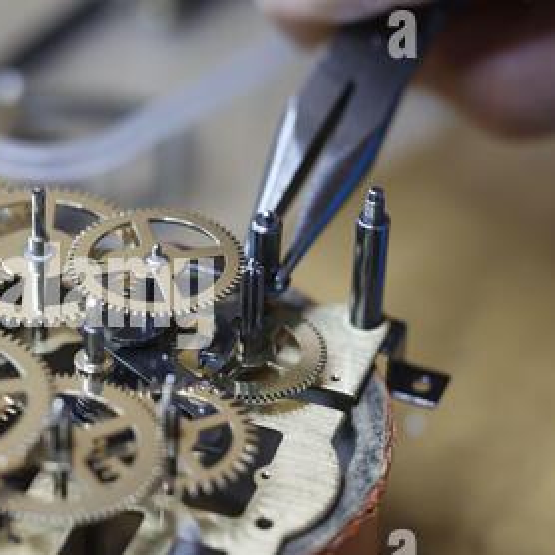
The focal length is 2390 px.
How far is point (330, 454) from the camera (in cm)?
45.5
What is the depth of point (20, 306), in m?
0.46
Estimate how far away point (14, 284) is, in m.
0.47
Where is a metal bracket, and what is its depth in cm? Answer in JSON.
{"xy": [410, 374], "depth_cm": 49.9}
